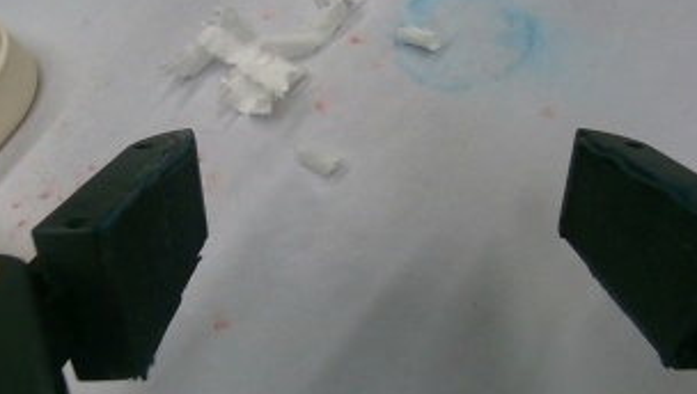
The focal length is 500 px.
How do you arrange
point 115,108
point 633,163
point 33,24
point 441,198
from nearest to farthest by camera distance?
point 633,163 → point 441,198 → point 115,108 → point 33,24

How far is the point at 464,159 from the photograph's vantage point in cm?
14.2

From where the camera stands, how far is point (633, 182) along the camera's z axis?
3.16 inches

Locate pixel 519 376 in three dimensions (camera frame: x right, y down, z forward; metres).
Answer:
(0.039, 0.041, 0.113)

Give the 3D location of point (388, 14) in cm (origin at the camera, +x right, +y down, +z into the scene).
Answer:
(1.4, -6.5, 17.6)

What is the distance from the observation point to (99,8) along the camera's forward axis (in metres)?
0.226

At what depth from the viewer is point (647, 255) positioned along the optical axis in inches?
3.11

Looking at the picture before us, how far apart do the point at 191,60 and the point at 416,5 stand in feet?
0.285

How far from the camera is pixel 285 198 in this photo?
5.99 inches

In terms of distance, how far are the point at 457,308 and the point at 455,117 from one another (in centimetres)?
5.8

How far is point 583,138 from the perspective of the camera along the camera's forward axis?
9.3 cm

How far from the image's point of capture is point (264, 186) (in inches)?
6.14

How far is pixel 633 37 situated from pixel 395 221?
0.297 ft

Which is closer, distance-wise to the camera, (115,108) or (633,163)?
(633,163)

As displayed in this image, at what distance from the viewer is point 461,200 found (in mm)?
137

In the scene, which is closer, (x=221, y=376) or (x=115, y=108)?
(x=221, y=376)

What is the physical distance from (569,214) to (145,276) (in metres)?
0.079
